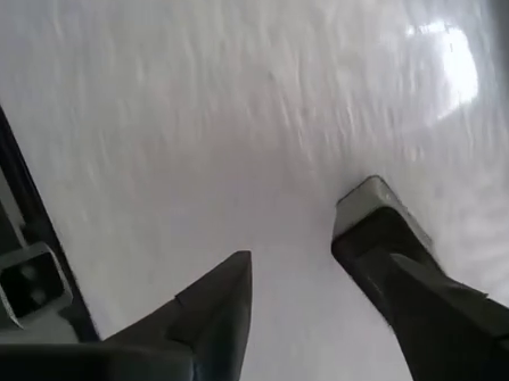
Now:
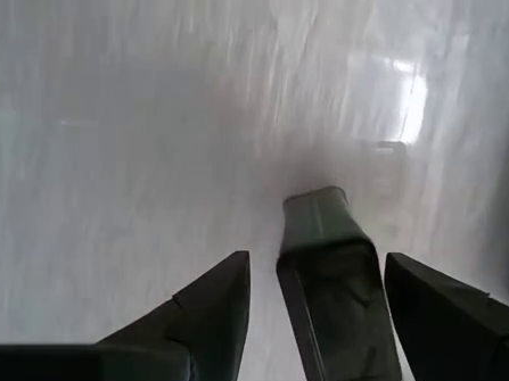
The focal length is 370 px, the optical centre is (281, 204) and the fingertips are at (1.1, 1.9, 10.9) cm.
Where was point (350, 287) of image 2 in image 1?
[388, 245]
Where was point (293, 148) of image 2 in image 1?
[326, 160]
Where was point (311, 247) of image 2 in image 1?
[348, 230]
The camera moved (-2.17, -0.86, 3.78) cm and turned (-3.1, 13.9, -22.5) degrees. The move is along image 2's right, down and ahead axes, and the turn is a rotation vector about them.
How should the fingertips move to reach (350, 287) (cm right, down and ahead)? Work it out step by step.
Match in image 1: (388, 245)
Lens distortion: small
With the camera's turn undone = (388, 245) rotated by (3.1, -13.9, 22.5) degrees = (278, 243)
Shift in x = 278 - 350 = -72 px
Pixels from centre = 278 - 281 = -3 px
Depth = (focal length · move right - pixels from centre · move ahead) / shift = (370 · (-2.17) - (-3) · 3.78) / (-72) = (-802.9 - (-11.34)) / (-72) = -791.56 / (-72) = 11.0 cm
Right of the camera = (x - centre x) · depth / focal length = (350 - 281) · 11.0 / 370 = 2.1 cm
Down from the camera = (y - centre y) · depth / focal length = (287 - 204) · 11.0 / 370 = 2.5 cm
Offset = (right, down, depth) - fingertips = (2.1, 2.5, 11.0) - (1.1, 1.9, 10.9) = (1.0, 0.6, 0.1) cm
If I closed now, would that point be between the fingertips? yes
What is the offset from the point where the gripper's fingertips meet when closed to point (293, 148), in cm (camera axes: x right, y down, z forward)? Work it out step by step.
Match in image 1: (326, 160)
Lens distortion: small
With the camera's turn undone = (326, 160) rotated by (3.1, -13.9, 22.5) degrees = (256, 143)
Shift in x = 256 - 293 = -37 px
Pixels from centre = 256 - 281 = -25 px
Depth = (focal length · move right - pixels from centre · move ahead) / shift = (370 · (-2.17) - (-25) · 3.78) / (-37) = (-802.9 - (-94.5)) / (-37) = -708.4 / (-37) = 19.1 cm
Right of the camera = (x - centre x) · depth / focal length = (293 - 281) · 19.1 / 370 = 0.6 cm
Down from the camera = (y - centre y) · depth / focal length = (148 - 204) · 19.1 / 370 = -2.9 cm
Offset = (right, down, depth) - fingertips = (0.6, -2.9, 19.1) - (1.1, 1.9, 10.9) = (-0.5, -4.8, 8.2) cm
If I closed now, would that point be between the fingertips? no
